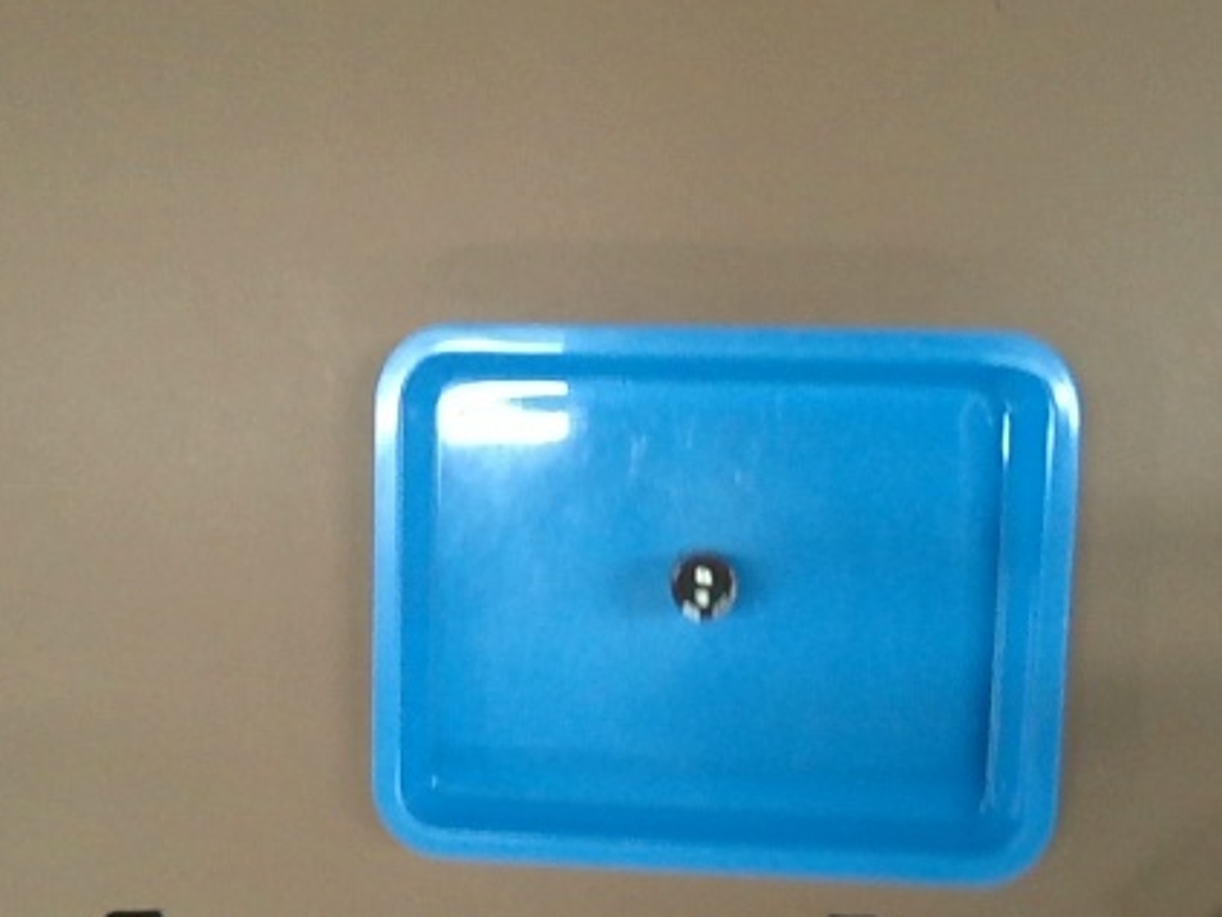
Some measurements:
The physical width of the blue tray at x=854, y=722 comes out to 33.7 centimetres.
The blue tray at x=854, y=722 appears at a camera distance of 57.0 centimetres.
